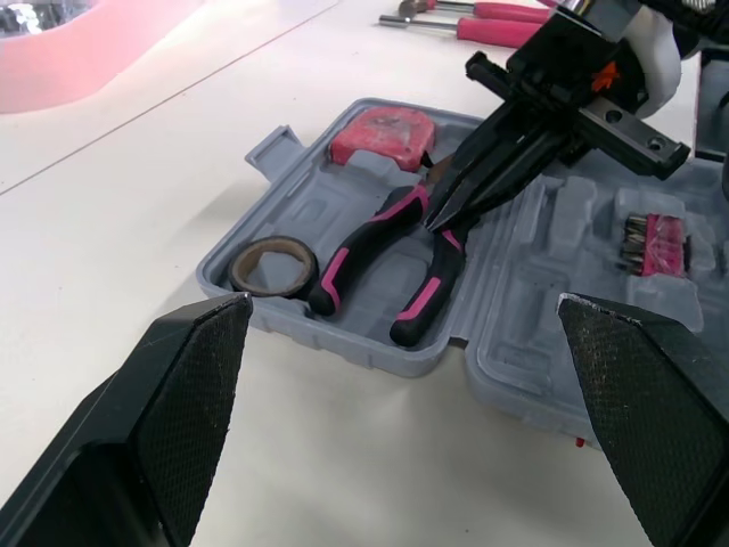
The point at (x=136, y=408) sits 5.9 cm from the camera.
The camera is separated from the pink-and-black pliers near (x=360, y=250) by 21.8 cm.
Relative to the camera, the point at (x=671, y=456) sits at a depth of 6.4 cm.
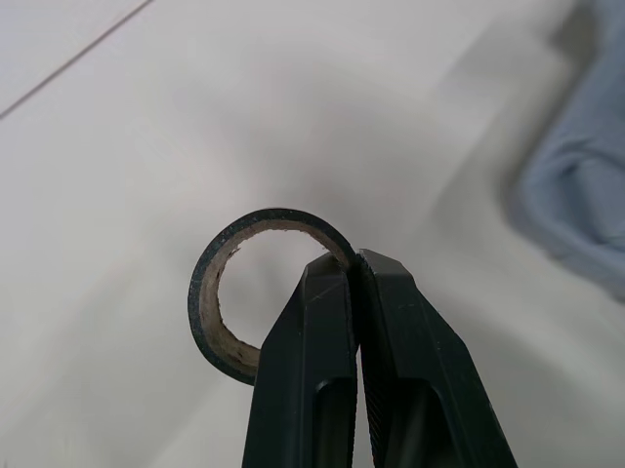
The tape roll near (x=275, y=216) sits 8.5 cm from the camera.
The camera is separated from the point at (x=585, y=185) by 13.7 cm.
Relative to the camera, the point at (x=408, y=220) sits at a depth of 14.3 cm.
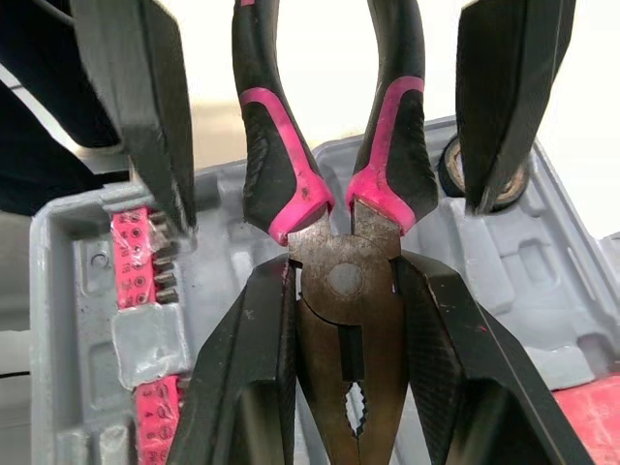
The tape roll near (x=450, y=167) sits 19.3 cm from the camera.
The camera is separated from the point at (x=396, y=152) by 8.8 cm.
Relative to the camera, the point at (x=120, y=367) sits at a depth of 15.5 cm.
